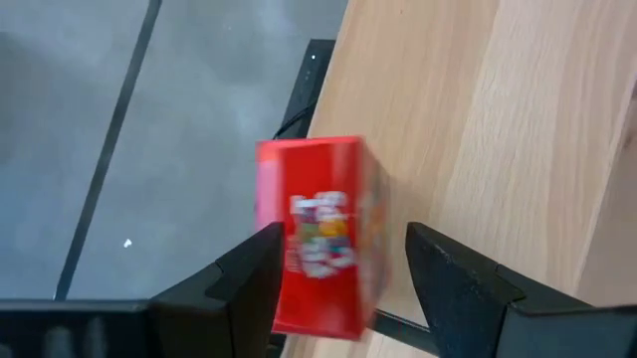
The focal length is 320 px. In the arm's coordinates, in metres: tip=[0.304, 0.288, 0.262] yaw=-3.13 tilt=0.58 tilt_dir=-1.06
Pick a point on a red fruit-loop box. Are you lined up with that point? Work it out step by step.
Red fruit-loop box: at (321, 178)
Where the gripper would land: (350, 237)
Error right in the image ≈ -0.009 m
Error up in the image ≈ 0.019 m
Image right, in the arm's axes = (cos(yaw), sin(yaw)) = (cos(-3.13), sin(-3.13)) = (-1.000, -0.012)
Image up, in the arm's axes = (-sin(yaw), cos(yaw)) = (0.012, -1.000)
Move = error right × image right + error up × image up = -0.009 × (-1.000, -0.012) + 0.019 × (0.012, -1.000) = (0.009, -0.019) m
Goal = tip + move = (0.304, 0.288) + (0.009, -0.019) = (0.313, 0.269) m
Length of the move = √(0.009² + (-0.019)²) = 0.021 m
Lined up (within 0.02 m)? 0.021 ≥ 0.02, so no
